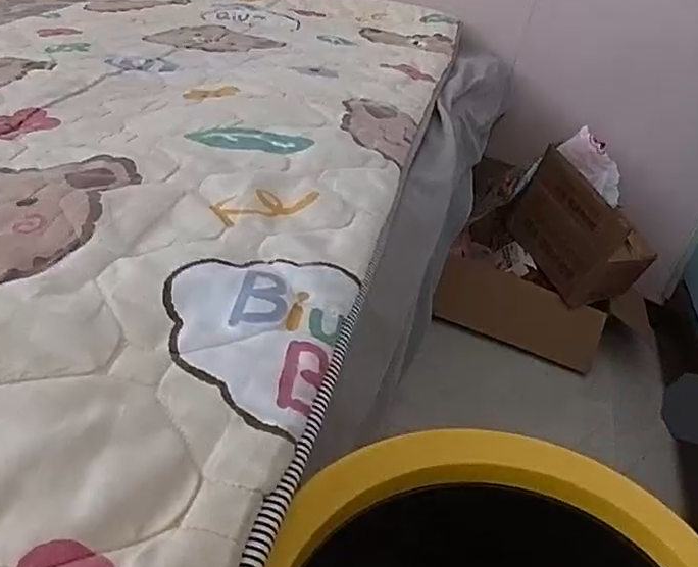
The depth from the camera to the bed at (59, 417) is 0.24 metres.
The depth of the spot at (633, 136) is 1.46 metres.
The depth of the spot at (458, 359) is 1.30 metres.
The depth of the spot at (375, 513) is 0.28 metres.
